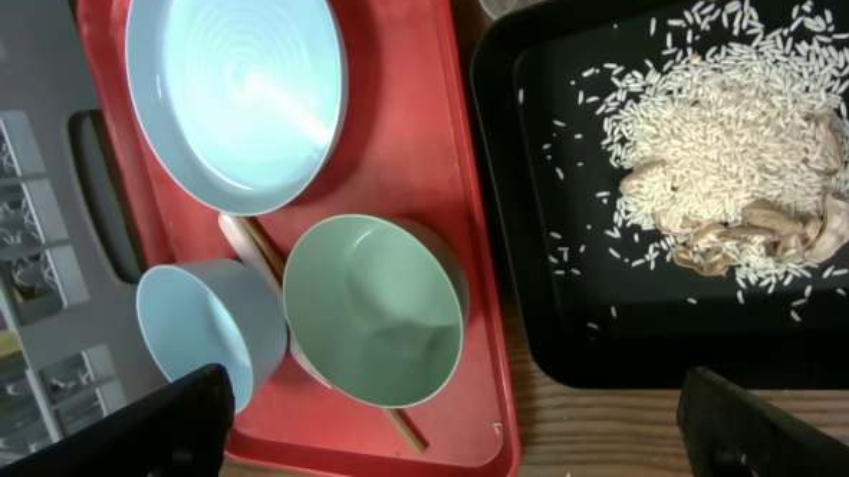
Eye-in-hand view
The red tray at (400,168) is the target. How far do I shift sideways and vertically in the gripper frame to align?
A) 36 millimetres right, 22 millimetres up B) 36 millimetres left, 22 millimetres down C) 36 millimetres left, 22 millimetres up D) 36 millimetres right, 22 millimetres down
B) 36 millimetres left, 22 millimetres down
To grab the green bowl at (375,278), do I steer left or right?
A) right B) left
B) left
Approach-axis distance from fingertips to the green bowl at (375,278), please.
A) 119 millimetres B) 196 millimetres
B) 196 millimetres
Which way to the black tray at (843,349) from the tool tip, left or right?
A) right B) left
A) right
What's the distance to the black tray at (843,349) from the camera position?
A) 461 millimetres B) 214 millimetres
B) 214 millimetres
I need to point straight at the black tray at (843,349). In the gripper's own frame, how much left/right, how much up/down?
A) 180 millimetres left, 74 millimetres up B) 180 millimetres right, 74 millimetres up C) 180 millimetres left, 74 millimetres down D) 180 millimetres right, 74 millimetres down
D) 180 millimetres right, 74 millimetres down
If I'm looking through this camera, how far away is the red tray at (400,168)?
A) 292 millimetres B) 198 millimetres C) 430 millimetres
A) 292 millimetres
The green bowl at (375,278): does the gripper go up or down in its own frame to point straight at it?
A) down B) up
A) down
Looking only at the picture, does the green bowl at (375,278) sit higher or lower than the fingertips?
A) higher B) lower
A) higher
